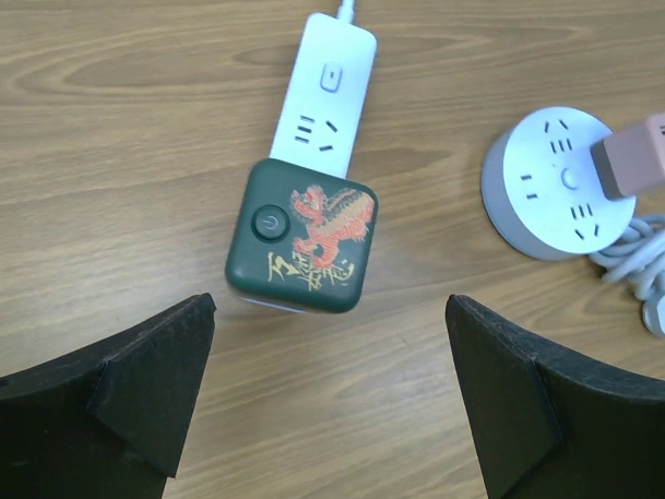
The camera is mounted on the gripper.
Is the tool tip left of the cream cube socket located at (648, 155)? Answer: Yes.
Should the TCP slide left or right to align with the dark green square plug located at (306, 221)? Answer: Left.
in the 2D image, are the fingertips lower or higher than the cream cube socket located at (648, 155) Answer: Lower.
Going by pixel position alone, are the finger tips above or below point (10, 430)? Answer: Above.
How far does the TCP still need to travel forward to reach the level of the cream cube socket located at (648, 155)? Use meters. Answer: Approx. 0.117 meters.
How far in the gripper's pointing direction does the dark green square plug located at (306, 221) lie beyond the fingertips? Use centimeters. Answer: Approx. 3.9 centimeters.
